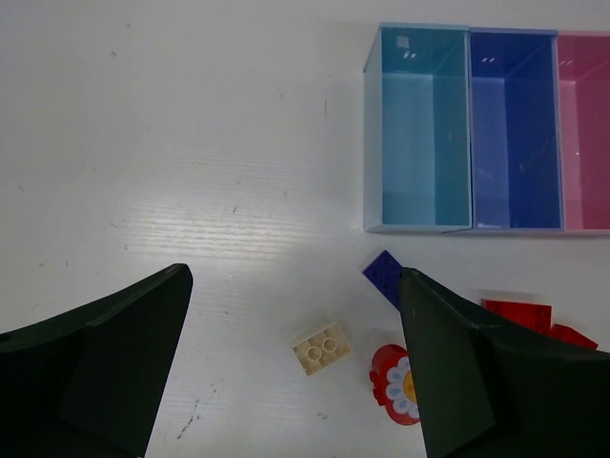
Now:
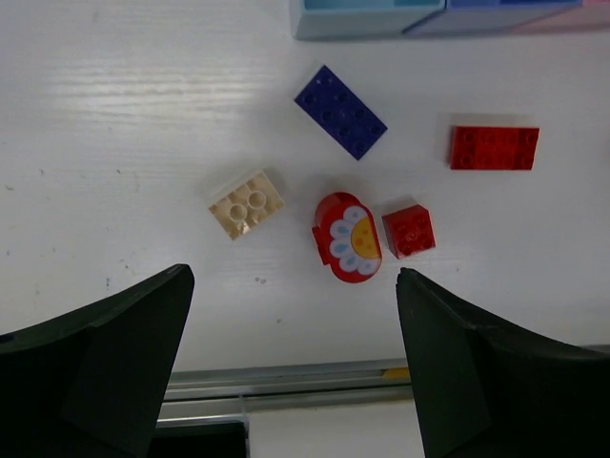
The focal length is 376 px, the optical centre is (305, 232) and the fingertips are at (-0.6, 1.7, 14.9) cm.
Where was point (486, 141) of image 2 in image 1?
[510, 313]
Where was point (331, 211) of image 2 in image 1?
[387, 359]
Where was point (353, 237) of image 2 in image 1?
[405, 383]
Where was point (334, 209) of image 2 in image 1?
[390, 357]
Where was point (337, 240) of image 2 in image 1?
[392, 384]
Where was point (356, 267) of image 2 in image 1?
[407, 410]
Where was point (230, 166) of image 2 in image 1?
[310, 316]
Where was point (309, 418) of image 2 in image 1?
out of view
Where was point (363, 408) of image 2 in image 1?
out of view
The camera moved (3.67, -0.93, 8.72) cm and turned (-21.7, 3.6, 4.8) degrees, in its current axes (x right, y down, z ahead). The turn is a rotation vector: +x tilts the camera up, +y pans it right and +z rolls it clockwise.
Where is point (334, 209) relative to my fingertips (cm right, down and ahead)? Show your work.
Same point in image 1: (390, 357)
Lens distortion: small
Without the rotation = (390, 357) rotated by (21.7, -3.6, -4.8) degrees = (366, 204)
Shift in x = 366 - 334 = 32 px
Pixels from centre = 366 - 305 = 61 px
Depth = (focal length × move right - pixels from centre × move ahead) / shift = (376 × 3.67 - 61 × 8.72) / 32 = (1379.92 - 531.92) / 32 = 848 / 32 = 26.5 cm
Right of the camera = (x - centre x) × depth / focal length = (334 - 305) × 26.5 / 376 = 2.0 cm
Down from the camera = (y - centre y) × depth / focal length = (209 - 232) × 26.5 / 376 = -1.6 cm
From the fingertips = (right, down, depth) - fingertips = (2.0, -1.6, 26.5) - (-0.6, 1.7, 14.9) = (2.6, -3.3, 11.6) cm
Between the fingers? no
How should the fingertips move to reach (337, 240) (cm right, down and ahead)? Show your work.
Same point in image 1: (392, 384)
Lens distortion: small
Without the rotation = (392, 384) rotated by (21.7, -3.6, -4.8) degrees = (368, 227)
Shift in x = 368 - 337 = 31 px
Pixels from centre = 368 - 305 = 63 px
Depth = (focal length × move right - pixels from centre × move ahead) / shift = (376 × 3.67 - 63 × 8.72) / 31 = (1379.92 - 549.36) / 31 = 830.56 / 31 = 26.8 cm
Right of the camera = (x - centre x) × depth / focal length = (337 - 305) × 26.8 / 376 = 2.3 cm
Down from the camera = (y - centre y) × depth / focal length = (240 - 232) × 26.8 / 376 = 0.6 cm
From the fingertips = (right, down, depth) - fingertips = (2.3, 0.6, 26.8) - (-0.6, 1.7, 14.9) = (2.9, -1.1, 11.9) cm
Between the fingers? no
